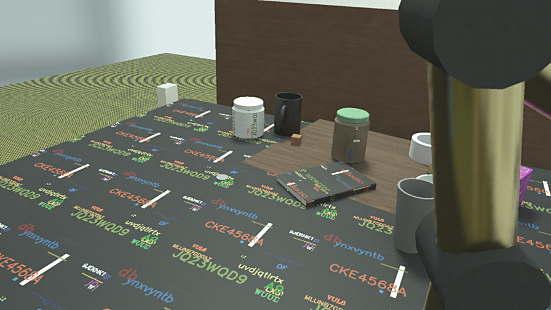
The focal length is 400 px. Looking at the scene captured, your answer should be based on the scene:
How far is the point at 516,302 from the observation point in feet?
0.990

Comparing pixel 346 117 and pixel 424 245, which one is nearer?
pixel 424 245

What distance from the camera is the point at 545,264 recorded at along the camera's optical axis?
2.076 ft

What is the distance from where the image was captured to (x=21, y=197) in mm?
756

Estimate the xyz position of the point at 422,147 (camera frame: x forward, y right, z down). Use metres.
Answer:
(0.954, 0.355, -0.017)

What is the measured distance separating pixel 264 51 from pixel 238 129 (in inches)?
19.01

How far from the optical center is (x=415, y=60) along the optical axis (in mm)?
1204

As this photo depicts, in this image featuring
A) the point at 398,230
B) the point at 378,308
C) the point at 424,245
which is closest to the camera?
the point at 424,245

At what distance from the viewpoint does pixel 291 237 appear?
26.55 inches

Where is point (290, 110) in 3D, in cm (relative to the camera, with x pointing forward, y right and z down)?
(106.7, 4.1, -12.0)

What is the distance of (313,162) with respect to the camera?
94.8 centimetres

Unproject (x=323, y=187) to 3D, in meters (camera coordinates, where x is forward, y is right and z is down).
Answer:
(0.807, 0.098, 0.067)

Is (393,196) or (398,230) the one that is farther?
(393,196)

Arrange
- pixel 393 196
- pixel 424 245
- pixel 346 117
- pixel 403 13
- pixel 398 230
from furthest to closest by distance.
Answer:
1. pixel 346 117
2. pixel 393 196
3. pixel 398 230
4. pixel 424 245
5. pixel 403 13

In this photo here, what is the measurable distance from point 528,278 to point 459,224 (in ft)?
0.202

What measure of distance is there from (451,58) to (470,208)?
0.390 ft

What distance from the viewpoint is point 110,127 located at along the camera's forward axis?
1108mm

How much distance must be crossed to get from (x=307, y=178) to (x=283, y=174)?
53mm

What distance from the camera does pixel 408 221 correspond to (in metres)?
0.620

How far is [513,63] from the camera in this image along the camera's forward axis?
230mm

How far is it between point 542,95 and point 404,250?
404 millimetres

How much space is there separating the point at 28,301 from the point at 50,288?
0.029 m
